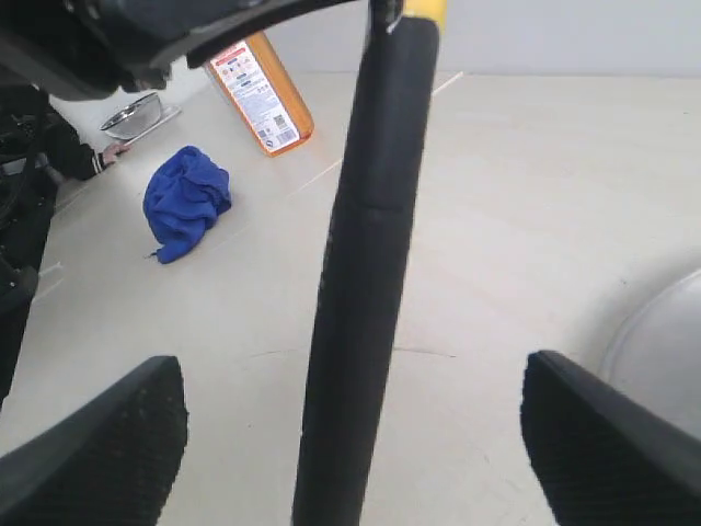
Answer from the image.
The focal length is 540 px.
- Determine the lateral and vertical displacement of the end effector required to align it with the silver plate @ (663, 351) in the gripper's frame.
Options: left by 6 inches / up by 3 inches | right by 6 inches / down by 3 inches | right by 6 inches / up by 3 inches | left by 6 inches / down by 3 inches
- right by 6 inches / down by 3 inches
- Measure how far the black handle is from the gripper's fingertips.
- 1 inch
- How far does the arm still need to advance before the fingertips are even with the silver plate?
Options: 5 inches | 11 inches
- 5 inches
